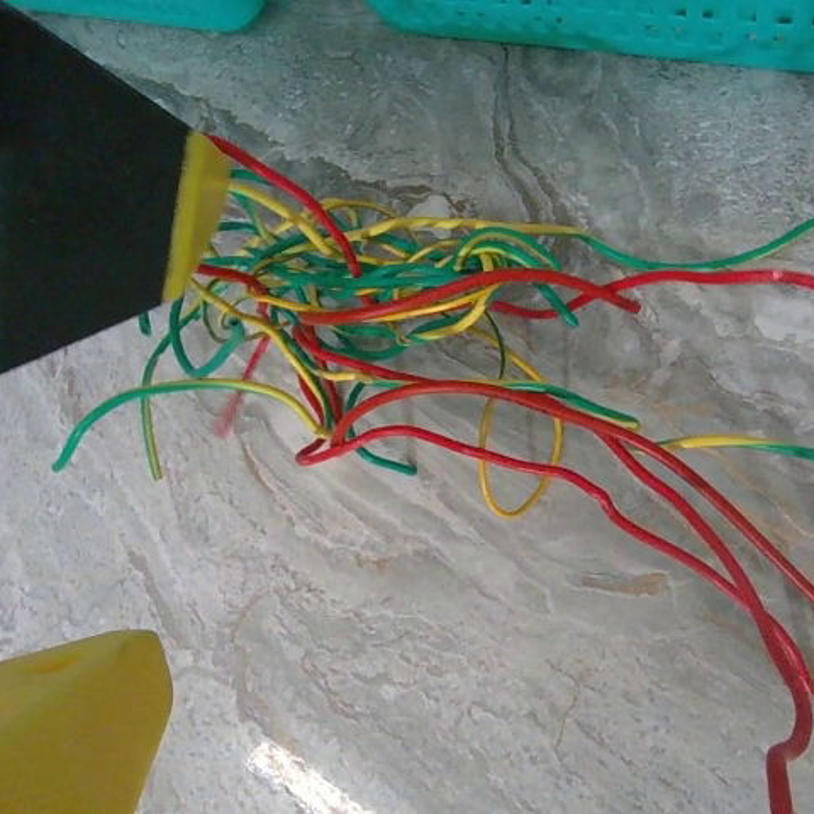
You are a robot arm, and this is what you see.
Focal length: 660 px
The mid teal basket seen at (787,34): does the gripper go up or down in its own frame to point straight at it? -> Up
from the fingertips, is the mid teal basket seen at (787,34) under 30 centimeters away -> Yes
